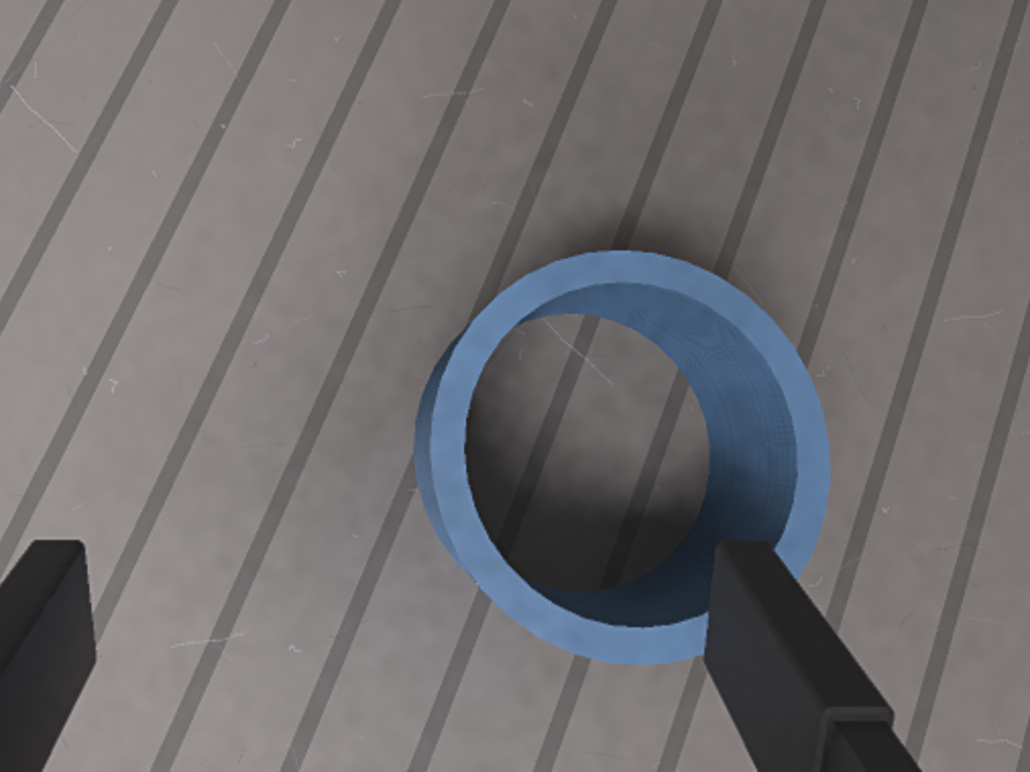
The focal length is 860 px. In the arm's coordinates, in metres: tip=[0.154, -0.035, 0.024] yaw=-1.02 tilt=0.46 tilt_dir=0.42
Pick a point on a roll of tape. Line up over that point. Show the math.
Roll of tape: at (744, 430)
Going straight down, the gripper lands at: (376, 536)
Gap right in the image ≈ 0.093 m
Gap up in the image ≈ 0.027 m
Image right, in the arm's axes = (cos(yaw), sin(yaw)) = (cos(-1.02), sin(-1.02)) = (0.523, -0.852)
Image up, in the arm's axes = (-sin(yaw), cos(yaw)) = (0.852, 0.523)
Move = gap right · image right + gap up · image up = 0.093 · (0.523, -0.852) + 0.027 · (0.852, 0.523) = (0.072, -0.065) m
Target = tip + move = (0.154, -0.035) + (0.072, -0.065) = (0.226, -0.100) m
Length of the move = √(0.072² + (-0.065)²) = 0.097 m
Lined up before the move (within 0.02 m)? 0.097 ≥ 0.02, so no
